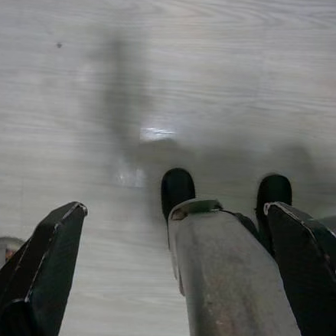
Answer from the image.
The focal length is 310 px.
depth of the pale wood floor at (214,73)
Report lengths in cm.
About 63.3 cm.
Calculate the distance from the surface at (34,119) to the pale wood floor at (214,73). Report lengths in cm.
About 38.3 cm.
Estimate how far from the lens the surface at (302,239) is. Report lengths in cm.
About 8.8 cm.
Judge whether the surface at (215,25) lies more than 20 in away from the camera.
Yes.
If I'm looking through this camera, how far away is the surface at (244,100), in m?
About 0.645 m.
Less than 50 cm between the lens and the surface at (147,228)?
No.
